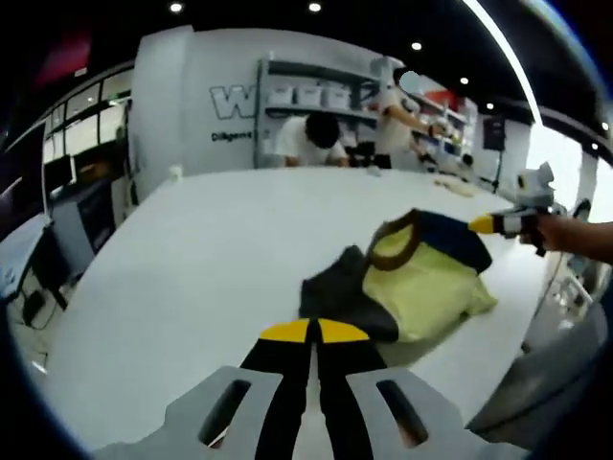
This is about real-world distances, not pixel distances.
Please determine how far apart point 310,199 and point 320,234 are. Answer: 0.229 m
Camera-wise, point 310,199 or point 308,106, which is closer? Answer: point 310,199
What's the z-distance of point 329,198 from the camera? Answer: 0.671 m
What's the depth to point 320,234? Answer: 0.452 m
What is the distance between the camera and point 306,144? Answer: 1.257 m
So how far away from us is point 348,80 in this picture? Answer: 2.320 m
